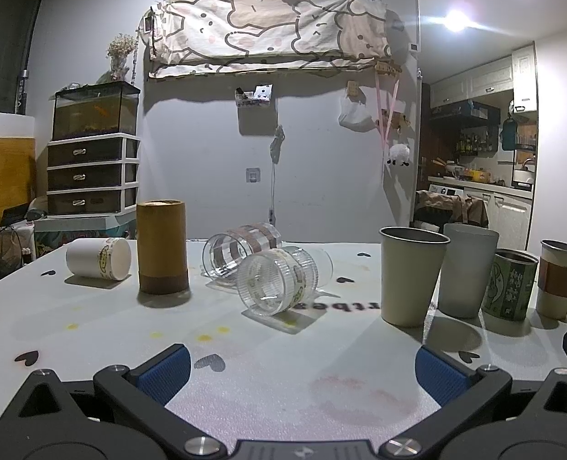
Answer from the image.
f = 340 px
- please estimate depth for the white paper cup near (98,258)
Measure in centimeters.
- 44.0 cm.
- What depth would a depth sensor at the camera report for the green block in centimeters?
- No green block in this image.
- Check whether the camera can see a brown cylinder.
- Yes.
